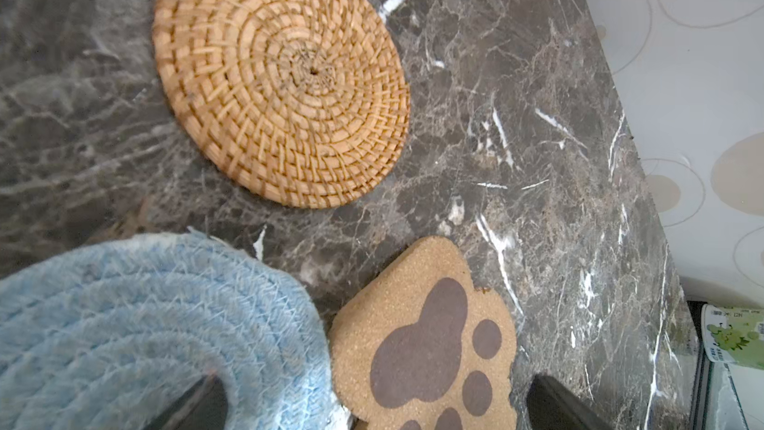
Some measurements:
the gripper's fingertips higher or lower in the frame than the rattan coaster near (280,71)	lower
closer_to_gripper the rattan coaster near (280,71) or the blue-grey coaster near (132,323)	blue-grey coaster
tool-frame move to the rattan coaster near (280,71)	left: 0.039 m / up: 0.081 m / forward: 0.072 m
